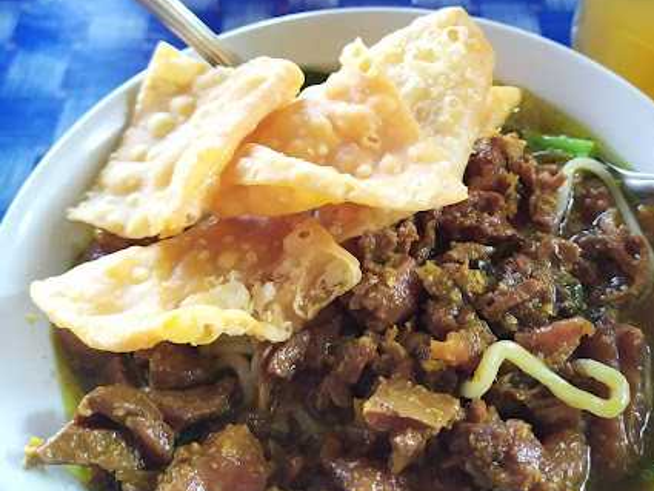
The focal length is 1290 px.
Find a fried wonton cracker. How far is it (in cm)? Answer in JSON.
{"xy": [203, 287], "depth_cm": 35.1}
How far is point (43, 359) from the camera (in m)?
0.354
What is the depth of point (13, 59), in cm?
48.0
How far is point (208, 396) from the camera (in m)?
0.357
